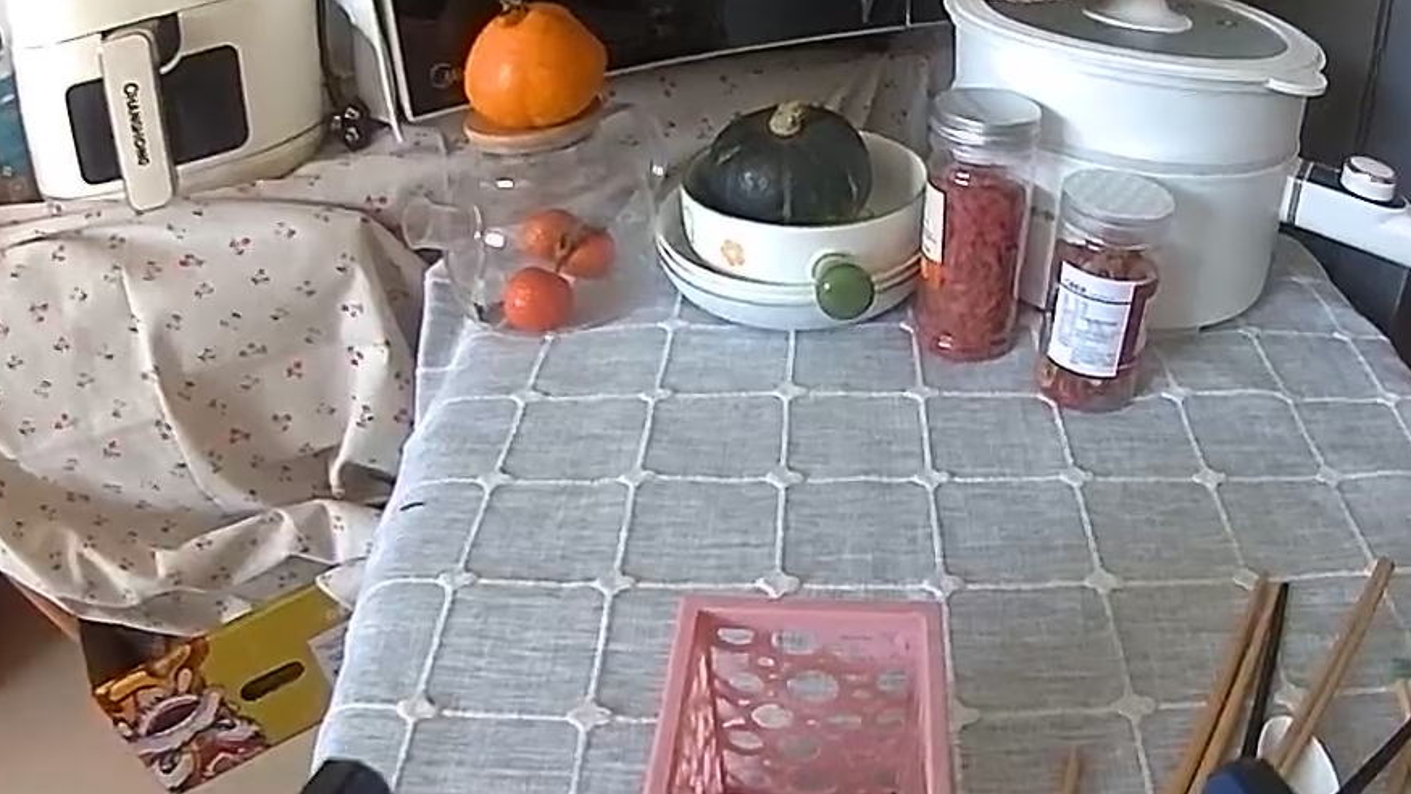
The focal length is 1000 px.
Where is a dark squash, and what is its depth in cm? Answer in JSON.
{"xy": [795, 162], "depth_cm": 54.1}
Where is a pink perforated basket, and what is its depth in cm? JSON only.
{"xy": [803, 730], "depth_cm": 31.7}
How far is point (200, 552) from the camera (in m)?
0.629
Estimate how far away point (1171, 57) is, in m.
0.447
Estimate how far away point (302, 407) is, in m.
0.642
